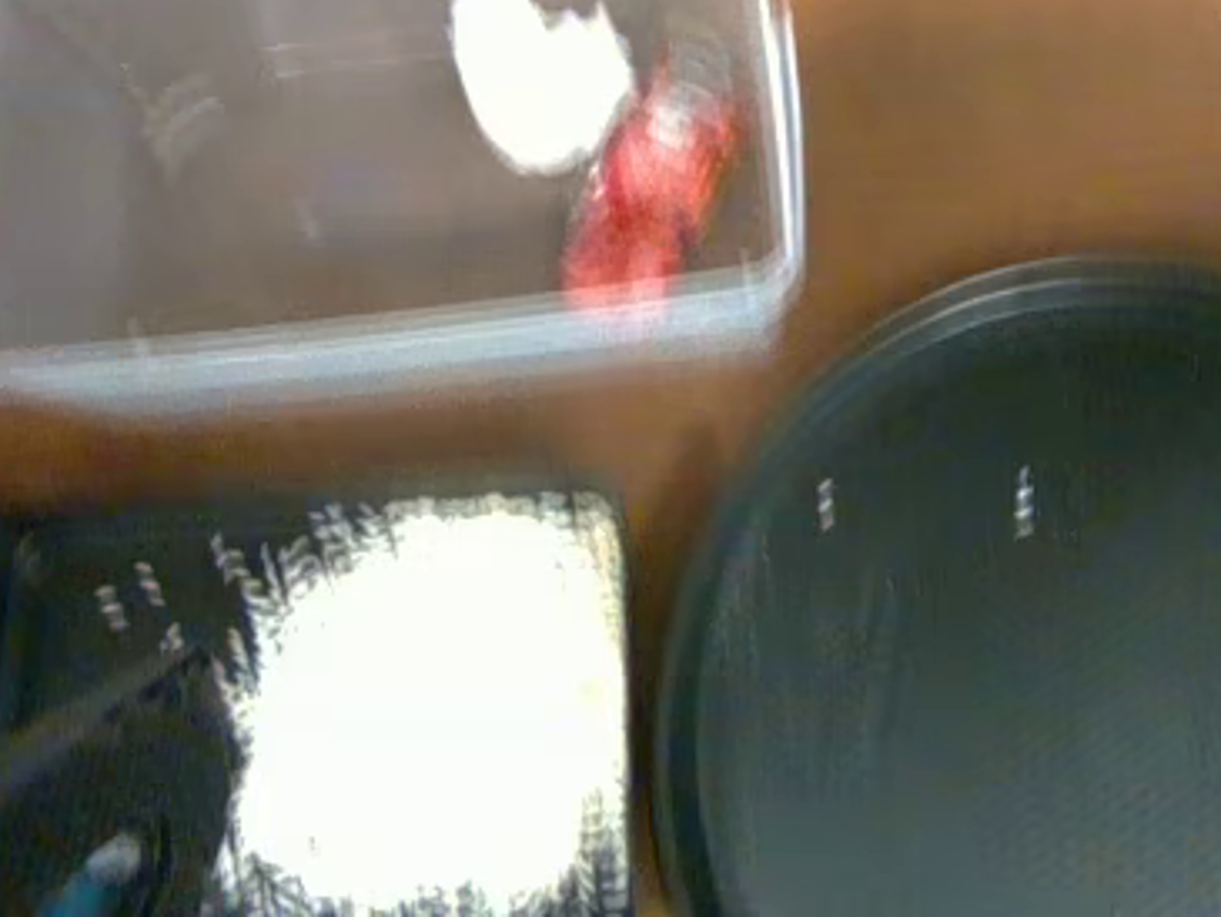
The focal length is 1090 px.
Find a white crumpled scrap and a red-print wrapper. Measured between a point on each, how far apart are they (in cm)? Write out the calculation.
White crumpled scrap: pixel (536, 58), depth ≈ 47.5 cm
Red-print wrapper: pixel (643, 209), depth ≈ 48.0 cm
Gap across the image ≈ 8.0 cm
Depth gap = 48.0 − 47.5 = 0.5 cm
Straight-line distance = √(gap across the image² + depth gap²) = √(8.0² + 0.5²) = 8.0 cm
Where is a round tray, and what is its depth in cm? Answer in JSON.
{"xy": [1159, 587], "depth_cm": 42.1}
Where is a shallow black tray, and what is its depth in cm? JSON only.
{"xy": [8, 614], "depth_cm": 43.6}
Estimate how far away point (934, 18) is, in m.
0.512
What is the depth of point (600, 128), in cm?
49.5
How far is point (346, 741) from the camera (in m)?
0.417
